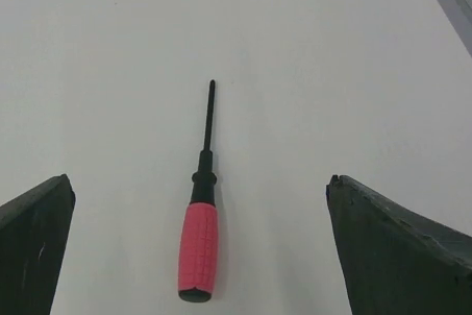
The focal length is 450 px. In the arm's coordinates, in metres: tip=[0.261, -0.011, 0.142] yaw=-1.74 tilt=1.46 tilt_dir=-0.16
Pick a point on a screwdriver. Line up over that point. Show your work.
Screwdriver: pixel (199, 242)
Where the gripper would land: (227, 288)
Gap right in the picture ~ -0.014 m
Gap up in the picture ~ 0.021 m
Picture right, in the arm's axes = (cos(yaw), sin(yaw)) = (cos(-1.74), sin(-1.74)) = (-0.168, -0.986)
Picture up, in the arm's axes = (-sin(yaw), cos(yaw)) = (0.986, -0.168)
Move = gap right * picture right + gap up * picture up = -0.014 * (-0.168, -0.986) + 0.021 * (0.986, -0.168) = (0.023, 0.010) m
Target = tip + move = (0.261, -0.011) + (0.023, 0.010) = (0.284, -0.001) m
Distance to move = sqrt(0.023**2 + 0.010**2) = 0.025 m
Lined up already (within 0.02 m)? 0.025 >= 0.02, so no
